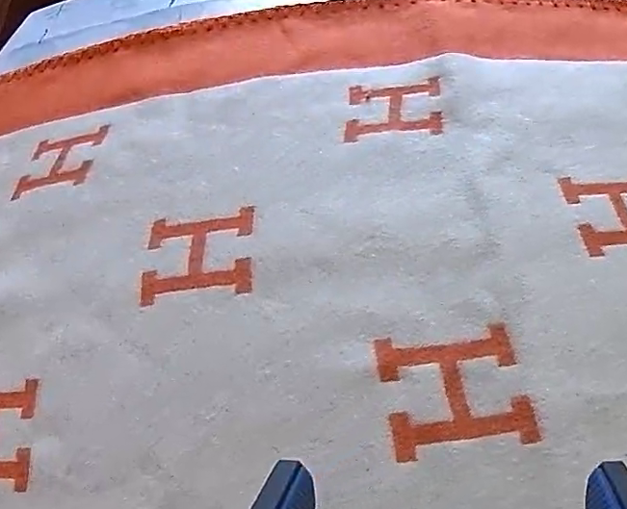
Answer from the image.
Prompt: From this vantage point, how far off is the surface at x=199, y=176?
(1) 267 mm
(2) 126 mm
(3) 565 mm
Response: 1

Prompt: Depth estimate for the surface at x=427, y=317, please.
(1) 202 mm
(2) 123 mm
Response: 1

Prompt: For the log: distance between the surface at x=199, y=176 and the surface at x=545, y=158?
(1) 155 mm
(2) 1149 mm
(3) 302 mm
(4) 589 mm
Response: 1

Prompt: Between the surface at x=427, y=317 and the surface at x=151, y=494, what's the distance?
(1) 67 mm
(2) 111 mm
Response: 2

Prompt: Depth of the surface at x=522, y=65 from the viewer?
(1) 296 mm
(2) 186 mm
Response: 1

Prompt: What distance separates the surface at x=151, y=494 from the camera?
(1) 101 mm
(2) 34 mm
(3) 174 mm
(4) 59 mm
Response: 3

